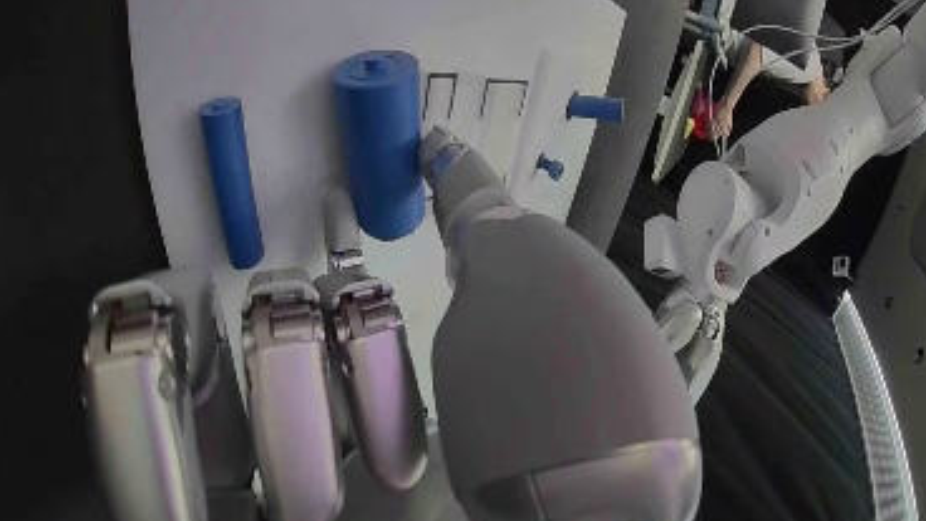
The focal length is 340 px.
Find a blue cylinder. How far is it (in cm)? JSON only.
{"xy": [222, 117], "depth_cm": 8.9}
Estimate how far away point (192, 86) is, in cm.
8.8
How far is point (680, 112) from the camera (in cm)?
125.9
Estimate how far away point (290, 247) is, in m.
0.143
